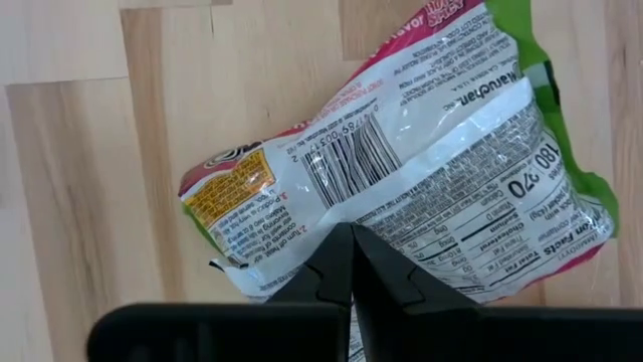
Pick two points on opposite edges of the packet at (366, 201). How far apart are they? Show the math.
Actual size ≈ 12.5 cm
Endpoints: (225, 272), (557, 106)
Size in pixels = √((557 - 225)² + (272 - 106)²) = 371 px
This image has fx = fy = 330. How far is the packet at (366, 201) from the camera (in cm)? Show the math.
Distance from the camera = focal length × actual size / size in pixels = 330 × 12.5 / 371 = 11.1 cm
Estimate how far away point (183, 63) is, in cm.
13.0
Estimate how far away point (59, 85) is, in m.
0.12
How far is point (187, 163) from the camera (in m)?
0.13
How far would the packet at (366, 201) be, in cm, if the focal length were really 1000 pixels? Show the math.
Distance from the camera = focal length × actual size / size in pixels = 1000 × 12.5 / 371 = 33.7 cm
